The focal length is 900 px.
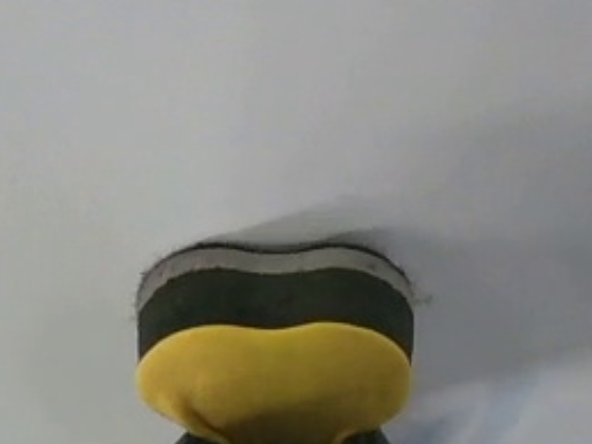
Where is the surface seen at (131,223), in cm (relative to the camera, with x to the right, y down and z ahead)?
(-2.8, 0.0, 15.4)

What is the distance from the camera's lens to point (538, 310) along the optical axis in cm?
17.7

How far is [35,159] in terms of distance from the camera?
14.5 centimetres

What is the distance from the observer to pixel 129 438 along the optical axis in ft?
0.607

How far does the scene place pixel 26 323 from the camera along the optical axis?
0.543 ft

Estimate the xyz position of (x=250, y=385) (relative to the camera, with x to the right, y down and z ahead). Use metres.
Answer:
(-0.007, 0.026, 0.139)

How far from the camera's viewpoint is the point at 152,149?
146 millimetres

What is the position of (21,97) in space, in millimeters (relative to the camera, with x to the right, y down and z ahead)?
(-41, -18, 139)

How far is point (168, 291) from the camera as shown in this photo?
0.493 ft

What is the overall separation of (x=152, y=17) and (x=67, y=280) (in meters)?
0.053

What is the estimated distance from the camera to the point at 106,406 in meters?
0.180

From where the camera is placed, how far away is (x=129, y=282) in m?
0.162

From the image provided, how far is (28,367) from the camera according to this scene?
17.2cm

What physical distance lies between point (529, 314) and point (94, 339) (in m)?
0.085
